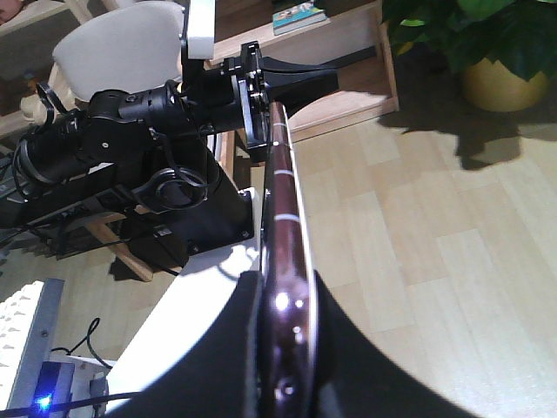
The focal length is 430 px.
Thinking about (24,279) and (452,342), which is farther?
(24,279)

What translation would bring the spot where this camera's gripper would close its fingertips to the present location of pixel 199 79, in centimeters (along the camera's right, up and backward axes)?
(-7.3, 13.8, -27.6)

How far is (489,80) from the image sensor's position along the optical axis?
151.8 centimetres

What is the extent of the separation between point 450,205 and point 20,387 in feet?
4.367

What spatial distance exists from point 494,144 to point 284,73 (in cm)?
135.7

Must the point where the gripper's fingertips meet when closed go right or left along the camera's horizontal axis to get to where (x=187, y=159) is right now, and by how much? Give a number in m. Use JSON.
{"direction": "left", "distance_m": 0.093}

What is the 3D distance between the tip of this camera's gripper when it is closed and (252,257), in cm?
46.0

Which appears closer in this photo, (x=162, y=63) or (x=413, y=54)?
(x=162, y=63)

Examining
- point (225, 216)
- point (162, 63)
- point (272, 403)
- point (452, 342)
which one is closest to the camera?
point (272, 403)

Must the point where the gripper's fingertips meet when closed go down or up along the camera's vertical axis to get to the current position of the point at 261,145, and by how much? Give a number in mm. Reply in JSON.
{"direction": "up", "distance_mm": 74}

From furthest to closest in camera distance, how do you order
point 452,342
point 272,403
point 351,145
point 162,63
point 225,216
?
1. point 351,145
2. point 162,63
3. point 452,342
4. point 225,216
5. point 272,403

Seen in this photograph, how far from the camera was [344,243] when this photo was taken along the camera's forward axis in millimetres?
1484

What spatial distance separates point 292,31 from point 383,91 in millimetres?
504

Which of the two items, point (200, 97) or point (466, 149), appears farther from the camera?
point (466, 149)

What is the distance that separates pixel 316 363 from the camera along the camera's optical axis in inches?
2.87

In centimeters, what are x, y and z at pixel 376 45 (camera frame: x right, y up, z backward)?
(42.1, 66.0, -188.6)

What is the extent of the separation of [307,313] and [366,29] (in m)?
1.936

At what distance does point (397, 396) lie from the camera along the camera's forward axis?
6.2 centimetres

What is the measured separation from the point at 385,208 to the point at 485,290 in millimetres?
418

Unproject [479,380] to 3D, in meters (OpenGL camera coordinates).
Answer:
(0.508, -0.467, -1.107)

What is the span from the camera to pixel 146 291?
165.3 centimetres

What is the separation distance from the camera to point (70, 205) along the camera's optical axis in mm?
464

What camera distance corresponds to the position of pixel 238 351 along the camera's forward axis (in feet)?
0.251

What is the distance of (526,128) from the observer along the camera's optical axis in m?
1.537

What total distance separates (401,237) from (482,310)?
0.327 meters

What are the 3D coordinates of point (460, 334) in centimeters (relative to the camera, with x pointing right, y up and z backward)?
(49.5, -37.7, -119.0)

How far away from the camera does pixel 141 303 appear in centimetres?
162.5
